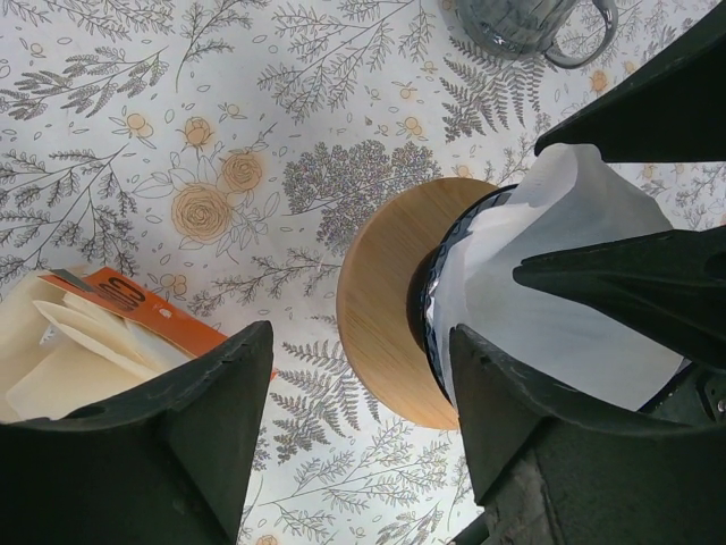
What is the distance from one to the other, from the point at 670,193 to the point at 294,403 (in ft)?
1.44

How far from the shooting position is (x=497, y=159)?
388 millimetres

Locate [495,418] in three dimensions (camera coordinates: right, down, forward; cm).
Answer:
(2.9, 3.2, 9.9)

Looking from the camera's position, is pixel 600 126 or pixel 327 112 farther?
pixel 327 112

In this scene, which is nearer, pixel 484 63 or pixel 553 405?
pixel 553 405

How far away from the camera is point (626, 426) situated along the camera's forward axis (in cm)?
6.7

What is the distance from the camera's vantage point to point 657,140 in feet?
0.56

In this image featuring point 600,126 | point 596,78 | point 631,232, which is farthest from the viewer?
point 596,78

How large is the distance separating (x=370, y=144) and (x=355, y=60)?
6.6 centimetres

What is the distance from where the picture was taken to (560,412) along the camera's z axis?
2.97 inches

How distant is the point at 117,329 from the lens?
0.18m

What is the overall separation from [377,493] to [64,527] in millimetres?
336

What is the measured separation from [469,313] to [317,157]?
221 millimetres

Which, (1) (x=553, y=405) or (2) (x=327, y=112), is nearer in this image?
(1) (x=553, y=405)

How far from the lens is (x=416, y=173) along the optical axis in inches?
14.24

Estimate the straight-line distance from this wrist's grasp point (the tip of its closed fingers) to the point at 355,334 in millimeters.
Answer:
45

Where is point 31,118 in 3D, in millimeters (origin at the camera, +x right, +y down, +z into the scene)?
(-207, -98, 272)

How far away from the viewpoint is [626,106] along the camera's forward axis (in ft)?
0.53

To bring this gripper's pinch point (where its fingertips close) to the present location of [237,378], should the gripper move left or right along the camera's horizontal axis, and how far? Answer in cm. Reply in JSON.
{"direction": "left", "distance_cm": 3.0}

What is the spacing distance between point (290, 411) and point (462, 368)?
227 mm

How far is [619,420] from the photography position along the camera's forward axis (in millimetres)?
70

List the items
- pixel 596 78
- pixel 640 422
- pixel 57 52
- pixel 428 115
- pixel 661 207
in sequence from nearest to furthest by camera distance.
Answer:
pixel 640 422 < pixel 57 52 < pixel 428 115 < pixel 596 78 < pixel 661 207

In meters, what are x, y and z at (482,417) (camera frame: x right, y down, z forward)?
(0.029, 0.035, 0.109)

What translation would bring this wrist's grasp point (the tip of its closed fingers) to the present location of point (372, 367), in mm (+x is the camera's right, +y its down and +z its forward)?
(5, 21, 47)

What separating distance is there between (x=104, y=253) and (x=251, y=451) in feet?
0.73

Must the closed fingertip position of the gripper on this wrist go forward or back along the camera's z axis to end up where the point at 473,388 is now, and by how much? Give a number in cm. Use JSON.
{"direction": "back", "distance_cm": 3.1}

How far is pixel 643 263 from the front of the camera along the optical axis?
12.6 centimetres
